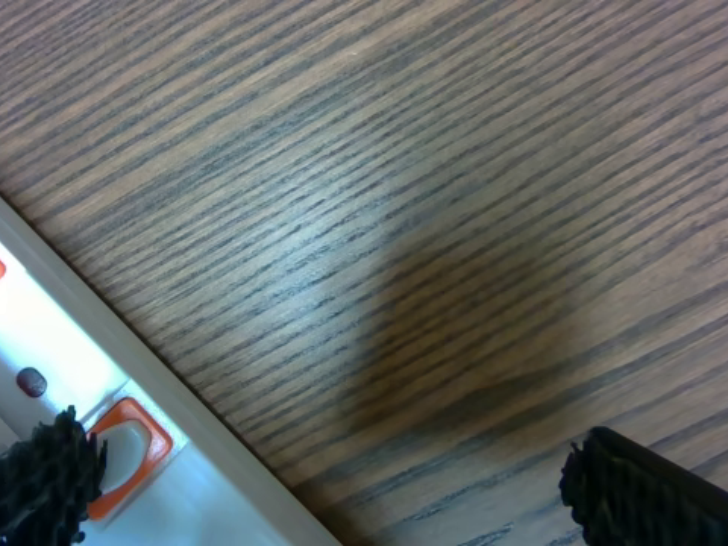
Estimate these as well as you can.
How far does the point at (624, 426) lie from the point of view of this shot in millimeters? A rough figure will do.
Answer:
approximately 118 millimeters
How far does the point at (402, 43) lie from the point of view of this shot in millimeters? A rough figure will do.
Answer:
approximately 121 millimeters
How far does the point at (123, 311) lie from the point of view of this shot in millimeters? A rough figure will do.
Answer:
approximately 124 millimeters
